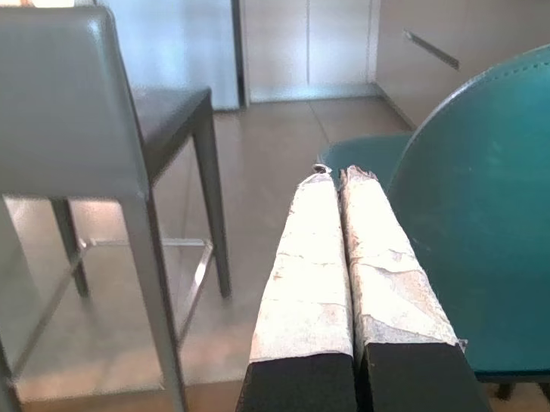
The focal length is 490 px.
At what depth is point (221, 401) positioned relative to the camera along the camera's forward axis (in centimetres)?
104.1

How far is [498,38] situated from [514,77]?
131.2 centimetres

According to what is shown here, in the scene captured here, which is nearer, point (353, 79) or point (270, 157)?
point (270, 157)

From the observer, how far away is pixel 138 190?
2.316ft

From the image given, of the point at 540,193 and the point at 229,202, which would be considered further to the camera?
the point at 229,202

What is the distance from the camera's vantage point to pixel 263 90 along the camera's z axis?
267.5 cm

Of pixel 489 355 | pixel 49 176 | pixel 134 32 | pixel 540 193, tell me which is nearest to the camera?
pixel 540 193

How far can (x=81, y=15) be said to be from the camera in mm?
585

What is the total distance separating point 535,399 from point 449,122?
979 millimetres

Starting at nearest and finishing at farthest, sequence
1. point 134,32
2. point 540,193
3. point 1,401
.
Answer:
point 540,193, point 1,401, point 134,32

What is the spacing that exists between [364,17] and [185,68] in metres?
0.947

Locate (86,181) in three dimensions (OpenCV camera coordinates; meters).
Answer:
(-0.264, -0.034, 0.701)

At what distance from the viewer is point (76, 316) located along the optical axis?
1281mm

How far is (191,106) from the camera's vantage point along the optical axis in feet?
3.122

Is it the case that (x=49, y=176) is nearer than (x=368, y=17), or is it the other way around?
(x=49, y=176)

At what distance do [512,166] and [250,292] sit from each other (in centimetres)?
112.3

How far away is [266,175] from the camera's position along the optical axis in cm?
194.8

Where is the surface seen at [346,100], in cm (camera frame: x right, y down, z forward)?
(40.0, -58.0, 267.9)

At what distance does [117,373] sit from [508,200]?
3.415 feet

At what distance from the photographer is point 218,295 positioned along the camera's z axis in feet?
4.379

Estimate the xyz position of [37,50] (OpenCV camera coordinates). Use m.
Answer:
(-0.288, -0.190, 0.607)

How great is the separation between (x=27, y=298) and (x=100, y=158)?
0.855 meters

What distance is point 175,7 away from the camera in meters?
2.325
